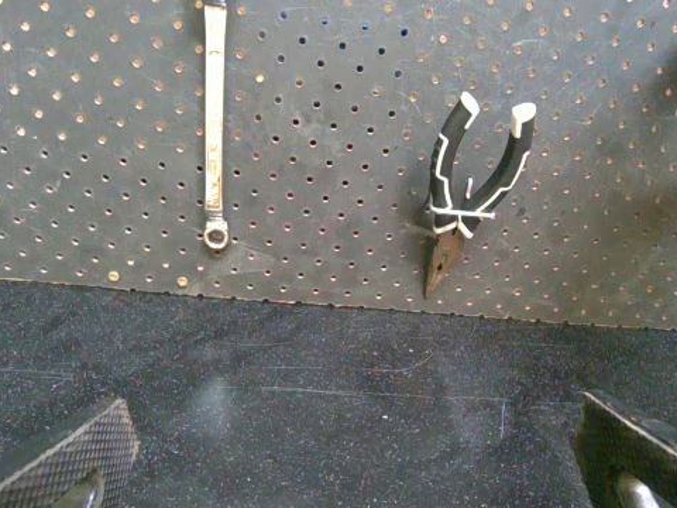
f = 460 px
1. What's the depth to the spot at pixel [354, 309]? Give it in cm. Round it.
38 centimeters
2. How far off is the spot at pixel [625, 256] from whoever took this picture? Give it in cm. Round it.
37 centimeters
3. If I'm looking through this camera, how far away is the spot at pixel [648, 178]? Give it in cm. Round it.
34 centimeters
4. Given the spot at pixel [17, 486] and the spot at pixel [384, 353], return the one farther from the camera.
The spot at pixel [384, 353]
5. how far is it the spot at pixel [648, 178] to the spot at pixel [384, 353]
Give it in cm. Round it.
24 centimeters
